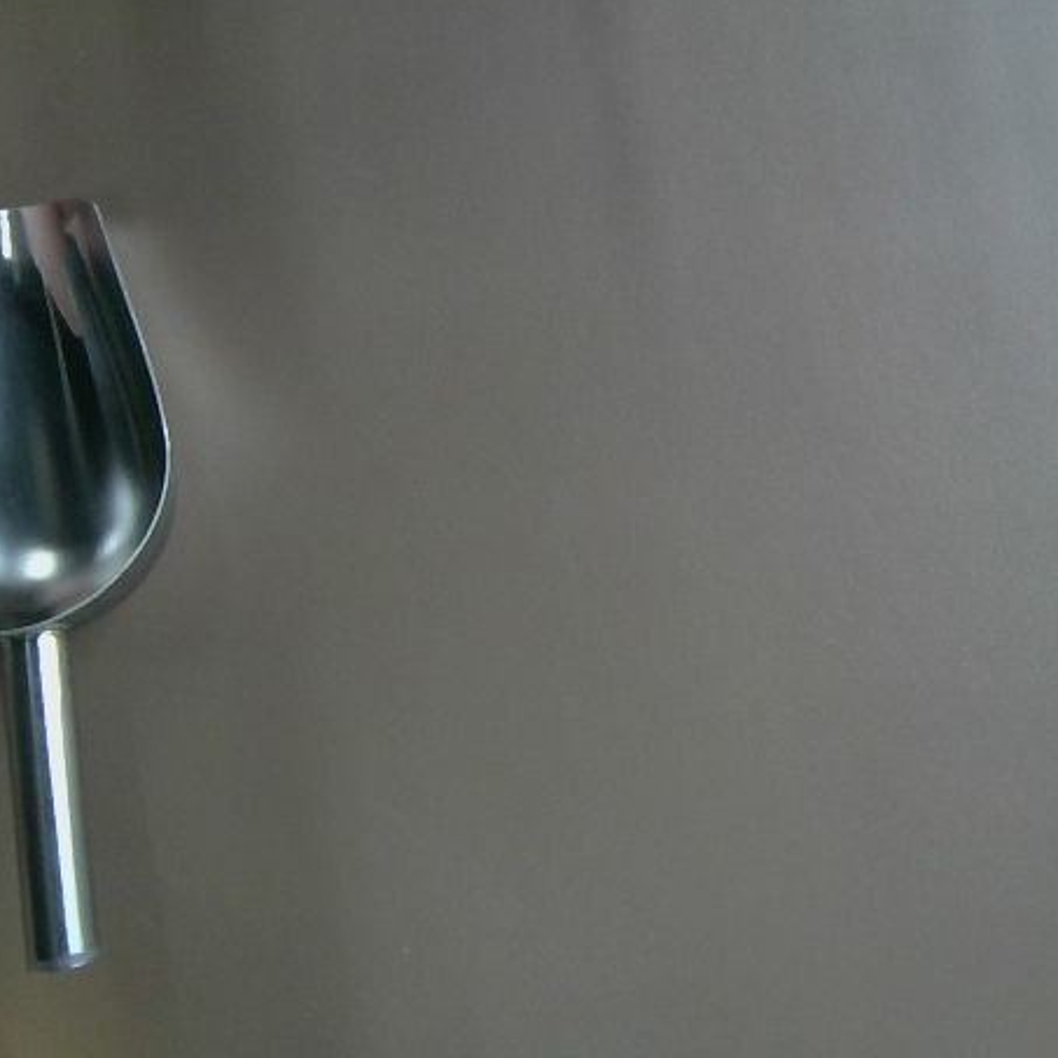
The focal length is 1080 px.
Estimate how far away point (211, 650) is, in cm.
36.3
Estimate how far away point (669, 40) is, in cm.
38.8
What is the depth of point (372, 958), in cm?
36.2
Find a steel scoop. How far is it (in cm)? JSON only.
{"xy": [17, 421], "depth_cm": 34.7}
